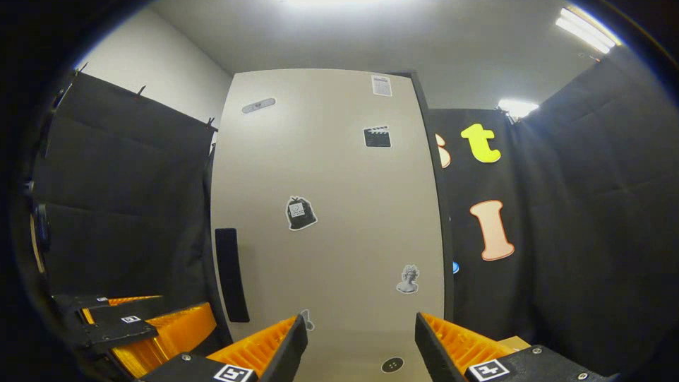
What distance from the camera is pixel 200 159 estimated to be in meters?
1.072

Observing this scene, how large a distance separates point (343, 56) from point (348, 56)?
0.048 m

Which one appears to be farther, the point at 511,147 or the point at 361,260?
the point at 511,147

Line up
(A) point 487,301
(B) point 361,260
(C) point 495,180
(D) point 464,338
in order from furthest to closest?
(C) point 495,180, (A) point 487,301, (B) point 361,260, (D) point 464,338

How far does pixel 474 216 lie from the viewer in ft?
2.726

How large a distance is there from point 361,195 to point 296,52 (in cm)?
224.4

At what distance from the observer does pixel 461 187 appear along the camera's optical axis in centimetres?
89.7

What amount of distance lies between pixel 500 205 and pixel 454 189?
23.8cm

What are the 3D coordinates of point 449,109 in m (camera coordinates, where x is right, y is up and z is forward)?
(0.594, 0.540, 1.085)

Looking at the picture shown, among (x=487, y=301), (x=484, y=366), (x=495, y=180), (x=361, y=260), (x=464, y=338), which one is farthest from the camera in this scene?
(x=495, y=180)

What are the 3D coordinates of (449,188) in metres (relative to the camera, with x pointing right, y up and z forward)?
(0.479, 0.020, 0.905)

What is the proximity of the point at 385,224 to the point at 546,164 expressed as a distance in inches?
40.32

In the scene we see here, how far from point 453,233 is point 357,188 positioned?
28.11 inches

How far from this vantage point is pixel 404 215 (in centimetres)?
29.3

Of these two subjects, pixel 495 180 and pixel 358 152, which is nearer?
pixel 358 152

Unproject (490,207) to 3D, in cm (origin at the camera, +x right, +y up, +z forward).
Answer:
(65.7, -6.6, 83.1)

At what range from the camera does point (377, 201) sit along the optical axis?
0.958 ft

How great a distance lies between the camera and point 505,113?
1.015 meters

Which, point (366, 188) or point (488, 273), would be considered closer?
point (366, 188)

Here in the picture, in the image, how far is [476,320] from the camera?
64.2 centimetres

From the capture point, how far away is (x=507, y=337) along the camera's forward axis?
56.7cm

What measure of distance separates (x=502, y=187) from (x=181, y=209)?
1.508 meters

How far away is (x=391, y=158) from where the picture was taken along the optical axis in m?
0.316
